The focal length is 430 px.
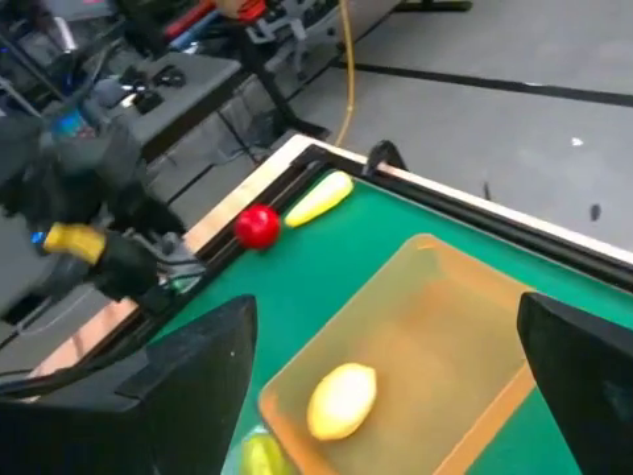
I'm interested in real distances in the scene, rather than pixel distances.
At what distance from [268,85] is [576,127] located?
78.20 inches

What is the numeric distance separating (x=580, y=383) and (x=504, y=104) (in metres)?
2.223

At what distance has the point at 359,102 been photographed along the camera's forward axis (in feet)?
8.872

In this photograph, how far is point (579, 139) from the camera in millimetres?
1649

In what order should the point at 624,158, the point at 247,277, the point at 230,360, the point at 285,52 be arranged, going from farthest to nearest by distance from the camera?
the point at 285,52 → the point at 624,158 → the point at 247,277 → the point at 230,360

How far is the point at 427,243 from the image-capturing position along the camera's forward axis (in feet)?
1.548

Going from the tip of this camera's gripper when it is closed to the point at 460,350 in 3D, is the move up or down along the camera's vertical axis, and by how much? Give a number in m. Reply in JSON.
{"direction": "down", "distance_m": 0.099}

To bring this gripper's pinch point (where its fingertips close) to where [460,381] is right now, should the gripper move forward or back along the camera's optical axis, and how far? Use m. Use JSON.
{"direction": "forward", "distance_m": 0.306}

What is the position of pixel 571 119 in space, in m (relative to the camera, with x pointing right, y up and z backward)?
(1.098, 0.509, -1.737)

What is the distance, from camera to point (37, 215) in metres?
0.387

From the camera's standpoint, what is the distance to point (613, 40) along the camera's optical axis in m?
1.931

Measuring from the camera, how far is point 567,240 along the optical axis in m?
0.436

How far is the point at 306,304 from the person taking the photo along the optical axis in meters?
0.584

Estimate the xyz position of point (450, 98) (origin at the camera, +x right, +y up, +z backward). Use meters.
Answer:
(0.727, 0.753, -2.253)

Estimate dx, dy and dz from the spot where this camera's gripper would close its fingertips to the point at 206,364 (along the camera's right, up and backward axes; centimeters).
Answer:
(-4.0, -0.4, 2.9)

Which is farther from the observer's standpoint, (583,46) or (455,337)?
(583,46)

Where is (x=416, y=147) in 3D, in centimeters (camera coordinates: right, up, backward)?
(50.7, 45.7, -212.5)

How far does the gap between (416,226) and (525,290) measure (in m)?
0.225

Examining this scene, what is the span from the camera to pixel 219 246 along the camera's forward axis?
75.9 cm

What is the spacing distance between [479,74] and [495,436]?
2.309 metres

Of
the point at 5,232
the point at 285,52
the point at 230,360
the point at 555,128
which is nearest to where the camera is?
the point at 230,360

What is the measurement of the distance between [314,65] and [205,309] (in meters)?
3.045

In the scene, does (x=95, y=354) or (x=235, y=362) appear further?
(x=95, y=354)

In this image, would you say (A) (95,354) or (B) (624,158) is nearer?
(A) (95,354)

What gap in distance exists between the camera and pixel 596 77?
5.989 ft

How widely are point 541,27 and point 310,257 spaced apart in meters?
2.416

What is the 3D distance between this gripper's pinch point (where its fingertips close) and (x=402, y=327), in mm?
394
